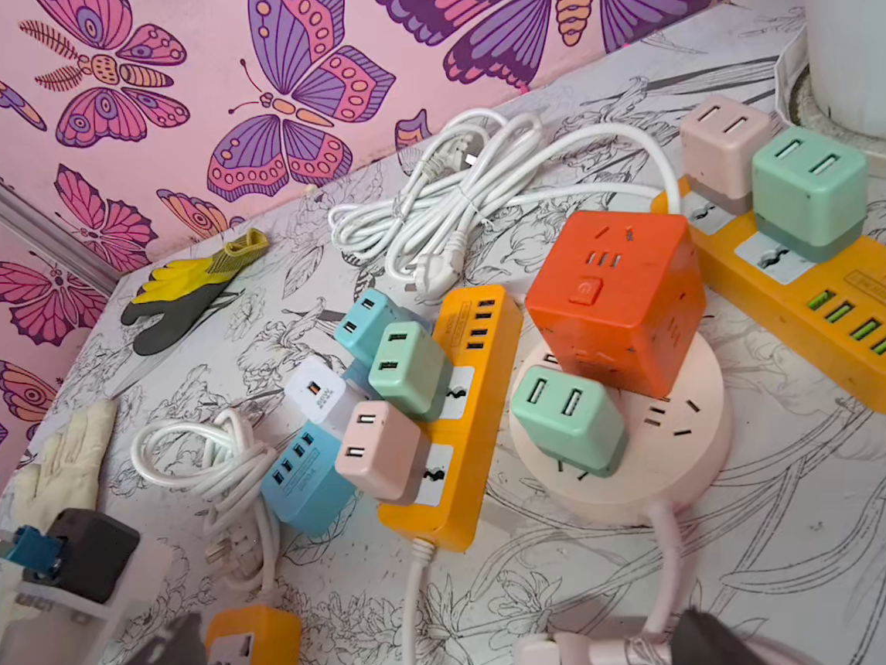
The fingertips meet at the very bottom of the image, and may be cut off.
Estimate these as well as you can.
- Please say distance from gripper finger tip until the pink plug near (379, 450). Give it in cm. Just the number.
= 18.0
- How far left/right must the TCP travel to sit in line with the longer orange strip near (464, 490) in cm? Just the number. Count right as positive.
= +1.3
- Which way is the green plug near (407, 368) from the gripper, left or right?
= left
- Identify the one nearer the gripper fingertips: the round pink socket near (673, 450) or the blue USB block near (308, 485).
= round pink socket
- Measure how far the orange-red cube socket near (616, 305) sits above or below the gripper's centerline in the wrist view. Give it in cm. Just the number. Positive means up.
= +0.5
